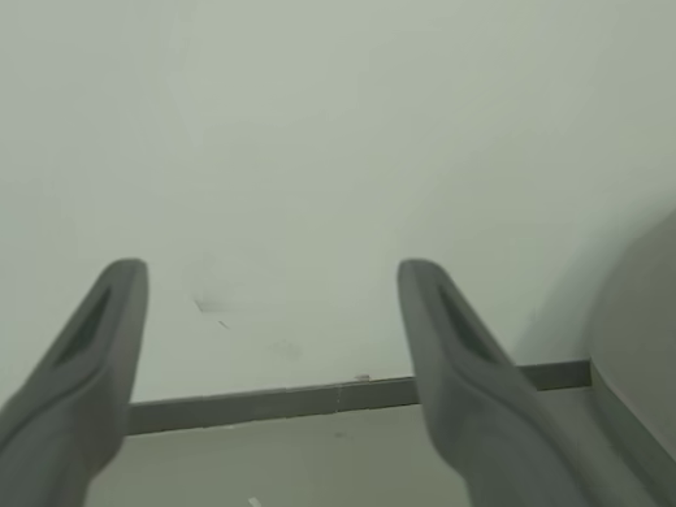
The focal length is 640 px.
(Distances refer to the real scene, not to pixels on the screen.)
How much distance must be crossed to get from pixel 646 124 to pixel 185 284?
498 mm

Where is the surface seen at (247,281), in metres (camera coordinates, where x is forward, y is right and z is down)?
(0.662, -0.095, 0.027)

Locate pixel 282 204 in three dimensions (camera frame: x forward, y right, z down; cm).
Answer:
(61.7, -5.4, -4.9)

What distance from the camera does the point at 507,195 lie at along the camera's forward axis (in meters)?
0.676

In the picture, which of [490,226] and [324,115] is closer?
[324,115]

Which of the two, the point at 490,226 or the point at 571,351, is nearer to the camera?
the point at 490,226

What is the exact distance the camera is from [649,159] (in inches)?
27.26

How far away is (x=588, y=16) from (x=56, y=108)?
0.480m

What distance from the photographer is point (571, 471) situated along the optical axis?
0.074 meters

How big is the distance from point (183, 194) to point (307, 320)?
0.693 feet

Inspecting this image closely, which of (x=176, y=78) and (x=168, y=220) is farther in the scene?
(x=168, y=220)

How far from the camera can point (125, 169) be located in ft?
1.823

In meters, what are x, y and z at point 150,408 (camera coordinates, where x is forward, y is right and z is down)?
(0.723, -0.212, 0.174)

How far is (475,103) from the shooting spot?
1.980 feet

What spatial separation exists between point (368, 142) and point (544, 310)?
336 mm

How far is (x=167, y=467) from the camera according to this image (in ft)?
2.251

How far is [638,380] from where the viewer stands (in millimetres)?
692

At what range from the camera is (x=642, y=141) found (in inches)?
26.59

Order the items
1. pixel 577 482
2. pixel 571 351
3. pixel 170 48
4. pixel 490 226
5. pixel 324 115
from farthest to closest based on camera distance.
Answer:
1. pixel 571 351
2. pixel 490 226
3. pixel 324 115
4. pixel 170 48
5. pixel 577 482

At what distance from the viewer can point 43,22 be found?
46.6cm

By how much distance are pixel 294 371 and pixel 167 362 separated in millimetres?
147

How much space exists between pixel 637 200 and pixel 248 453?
0.508 metres

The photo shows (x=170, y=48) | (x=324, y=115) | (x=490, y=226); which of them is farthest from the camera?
(x=490, y=226)
